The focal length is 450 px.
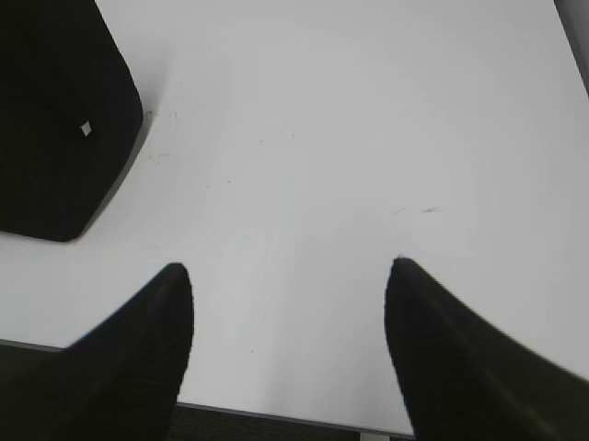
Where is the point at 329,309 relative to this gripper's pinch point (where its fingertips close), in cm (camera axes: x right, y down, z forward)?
(2.7, 5.7, 23.3)

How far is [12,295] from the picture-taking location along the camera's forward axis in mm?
360

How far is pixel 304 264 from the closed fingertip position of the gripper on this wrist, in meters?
0.256

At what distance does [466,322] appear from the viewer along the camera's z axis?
8.8 centimetres

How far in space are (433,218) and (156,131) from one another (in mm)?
280

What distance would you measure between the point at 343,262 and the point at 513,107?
10.23 inches

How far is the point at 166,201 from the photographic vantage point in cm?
41.0

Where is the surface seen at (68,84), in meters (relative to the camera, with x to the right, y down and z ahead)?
(-0.169, -0.089, 0.337)

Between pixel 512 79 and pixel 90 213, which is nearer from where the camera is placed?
pixel 90 213

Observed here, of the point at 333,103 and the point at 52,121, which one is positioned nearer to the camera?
the point at 52,121

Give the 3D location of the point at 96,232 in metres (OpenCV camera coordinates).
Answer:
(-0.172, 0.025, 0.391)

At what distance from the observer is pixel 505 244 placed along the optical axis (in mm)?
388

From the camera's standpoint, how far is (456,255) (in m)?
0.381

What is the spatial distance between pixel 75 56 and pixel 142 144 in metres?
0.123

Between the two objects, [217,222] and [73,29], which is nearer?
[73,29]

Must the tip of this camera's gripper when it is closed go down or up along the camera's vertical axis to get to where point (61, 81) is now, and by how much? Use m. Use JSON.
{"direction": "up", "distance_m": 0.115}

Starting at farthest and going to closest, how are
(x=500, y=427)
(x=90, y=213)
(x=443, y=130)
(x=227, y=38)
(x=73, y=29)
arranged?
(x=227, y=38), (x=443, y=130), (x=90, y=213), (x=73, y=29), (x=500, y=427)

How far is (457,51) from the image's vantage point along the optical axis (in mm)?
526

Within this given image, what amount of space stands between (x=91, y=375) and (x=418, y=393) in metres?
0.067

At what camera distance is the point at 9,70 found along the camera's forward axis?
303 millimetres

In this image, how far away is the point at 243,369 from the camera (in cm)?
32.9

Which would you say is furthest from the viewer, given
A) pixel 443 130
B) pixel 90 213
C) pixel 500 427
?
pixel 443 130

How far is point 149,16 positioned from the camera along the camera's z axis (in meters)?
0.558

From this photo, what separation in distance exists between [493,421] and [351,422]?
0.273 meters

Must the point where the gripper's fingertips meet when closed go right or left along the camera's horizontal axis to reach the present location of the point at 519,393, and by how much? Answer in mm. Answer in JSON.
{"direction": "right", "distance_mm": 33}

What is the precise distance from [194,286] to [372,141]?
221mm

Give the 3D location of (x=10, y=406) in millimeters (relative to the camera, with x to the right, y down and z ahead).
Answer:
(-38, 27, 61)
